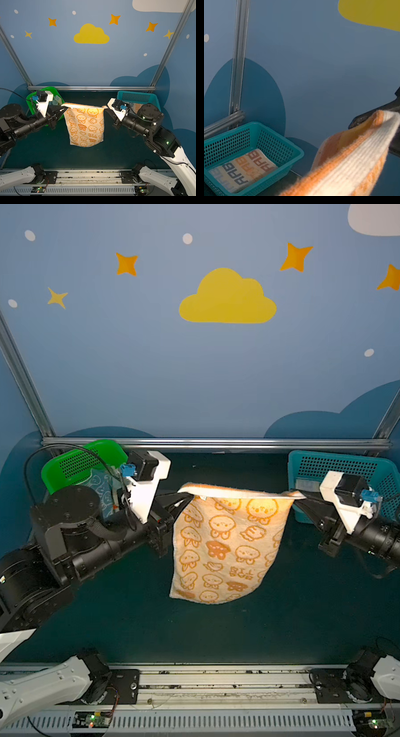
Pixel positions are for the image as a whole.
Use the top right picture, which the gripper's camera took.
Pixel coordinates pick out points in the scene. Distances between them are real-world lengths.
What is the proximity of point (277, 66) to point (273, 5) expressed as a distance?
182 mm

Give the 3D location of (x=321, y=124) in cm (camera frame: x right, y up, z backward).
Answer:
(5.8, -8.9, -80.2)

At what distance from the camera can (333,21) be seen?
71.1 cm

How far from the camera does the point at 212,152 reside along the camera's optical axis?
72.5cm

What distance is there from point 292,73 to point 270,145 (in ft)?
0.848

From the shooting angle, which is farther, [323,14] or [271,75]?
[271,75]

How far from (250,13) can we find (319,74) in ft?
1.024

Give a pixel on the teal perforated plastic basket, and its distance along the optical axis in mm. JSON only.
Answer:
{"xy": [231, 142], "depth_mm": 786}

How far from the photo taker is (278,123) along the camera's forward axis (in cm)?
87.5

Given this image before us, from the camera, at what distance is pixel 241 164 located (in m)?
0.754

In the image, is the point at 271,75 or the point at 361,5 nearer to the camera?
the point at 361,5

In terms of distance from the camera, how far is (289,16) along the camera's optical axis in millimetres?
754

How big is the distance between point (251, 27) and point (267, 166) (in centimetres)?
47.1

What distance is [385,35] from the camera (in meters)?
0.673

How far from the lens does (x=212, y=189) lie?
0.630m

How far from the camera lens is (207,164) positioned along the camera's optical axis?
2.333 ft

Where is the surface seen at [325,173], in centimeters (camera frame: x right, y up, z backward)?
(0.9, -3.1, -10.2)
